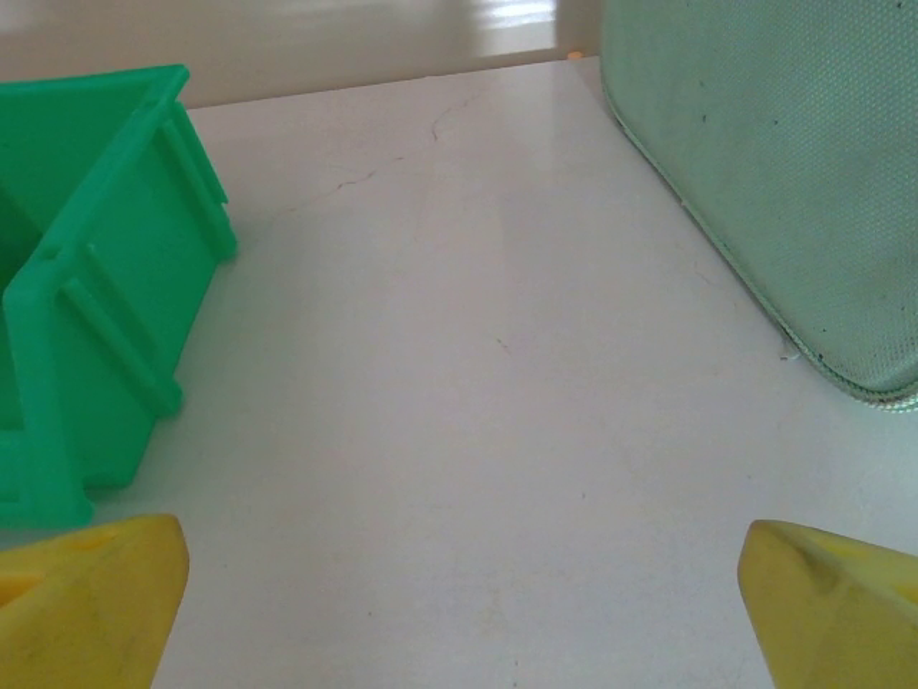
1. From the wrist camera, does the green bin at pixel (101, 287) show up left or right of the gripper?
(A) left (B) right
A
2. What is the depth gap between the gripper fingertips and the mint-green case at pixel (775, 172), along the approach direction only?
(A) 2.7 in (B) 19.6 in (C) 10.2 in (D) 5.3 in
D
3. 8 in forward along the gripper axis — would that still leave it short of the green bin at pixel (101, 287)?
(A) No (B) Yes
A
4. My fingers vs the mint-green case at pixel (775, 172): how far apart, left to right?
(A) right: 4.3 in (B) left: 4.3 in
A
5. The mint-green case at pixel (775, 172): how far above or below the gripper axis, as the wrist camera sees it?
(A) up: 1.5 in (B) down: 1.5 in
A
